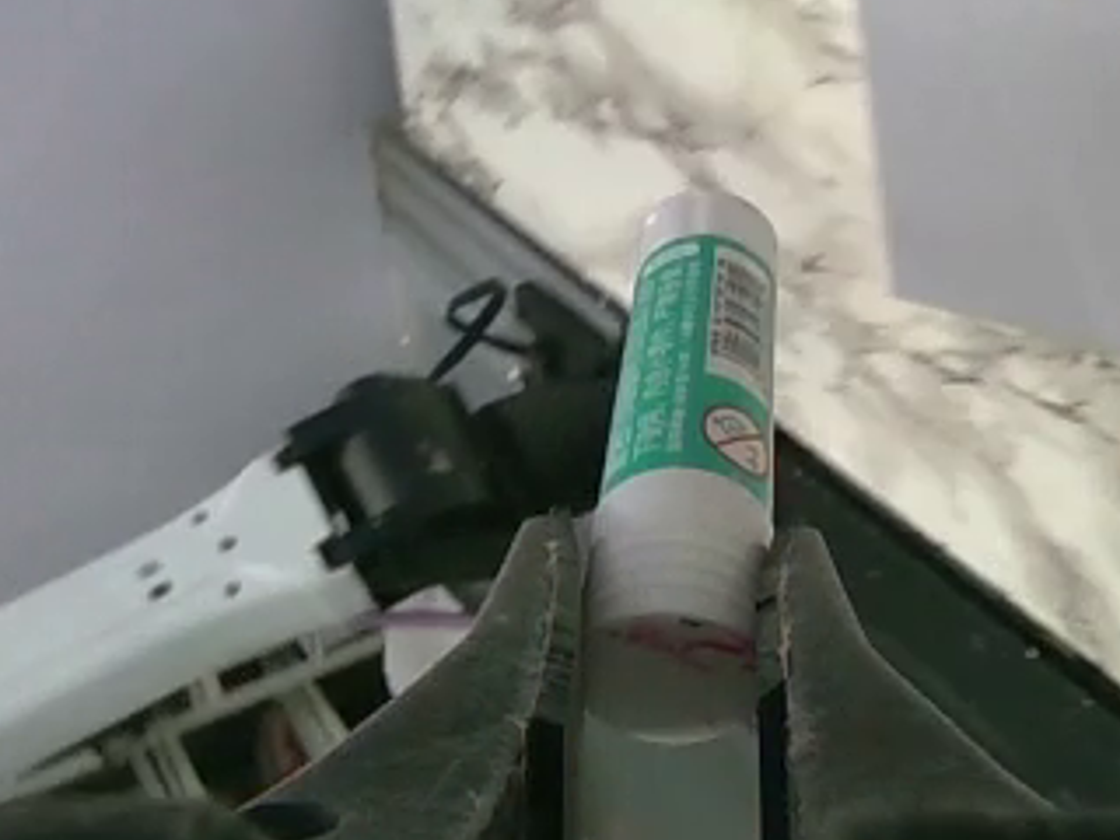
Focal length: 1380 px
**Give me the depth of the glue stick. Round it. Don't use digits.**
fourteen centimetres

**Can you estimate how wide the glue stick actually is? Round it. Don't use digits.**
two centimetres

